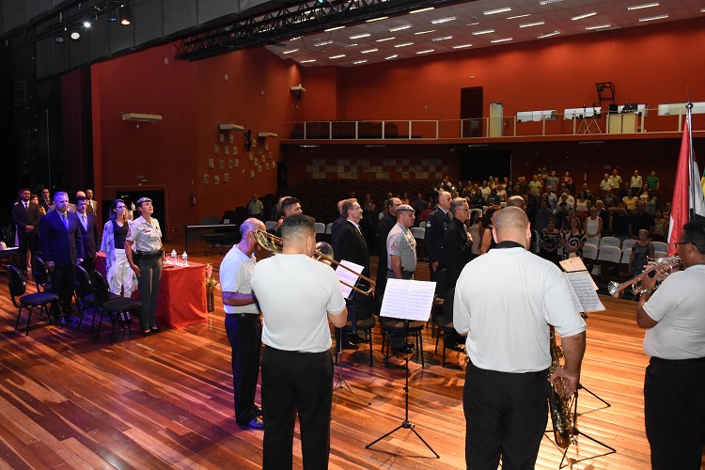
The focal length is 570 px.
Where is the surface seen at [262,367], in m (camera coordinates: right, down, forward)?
(-0.45, 0.66, 2.82)

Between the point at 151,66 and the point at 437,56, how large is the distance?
11.9 m

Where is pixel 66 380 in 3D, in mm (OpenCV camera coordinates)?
(-2572, 1305, 5102)

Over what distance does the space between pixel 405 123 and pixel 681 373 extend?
19.9 m

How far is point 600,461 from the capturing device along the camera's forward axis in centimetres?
365

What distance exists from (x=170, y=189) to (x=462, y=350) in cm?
1170

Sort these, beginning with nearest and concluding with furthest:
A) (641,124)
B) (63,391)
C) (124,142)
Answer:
(63,391) < (124,142) < (641,124)

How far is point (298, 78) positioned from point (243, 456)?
20730 mm

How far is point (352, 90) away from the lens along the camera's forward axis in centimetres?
2445

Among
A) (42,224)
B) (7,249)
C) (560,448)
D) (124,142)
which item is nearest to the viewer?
(560,448)

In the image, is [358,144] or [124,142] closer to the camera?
[124,142]

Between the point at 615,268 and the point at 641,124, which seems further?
the point at 641,124

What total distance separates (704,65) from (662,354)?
18500 millimetres

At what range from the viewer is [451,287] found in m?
5.75

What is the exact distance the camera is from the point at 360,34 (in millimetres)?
18891

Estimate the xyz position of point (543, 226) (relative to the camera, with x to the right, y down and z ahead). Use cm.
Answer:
(367, -17, 1090)

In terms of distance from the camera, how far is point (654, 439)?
294 centimetres

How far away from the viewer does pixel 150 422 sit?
423cm

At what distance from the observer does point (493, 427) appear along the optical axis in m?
2.47

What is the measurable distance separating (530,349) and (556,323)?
154mm

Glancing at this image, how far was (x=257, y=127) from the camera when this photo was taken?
63.8ft

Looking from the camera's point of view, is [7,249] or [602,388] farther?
[7,249]

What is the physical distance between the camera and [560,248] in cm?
980
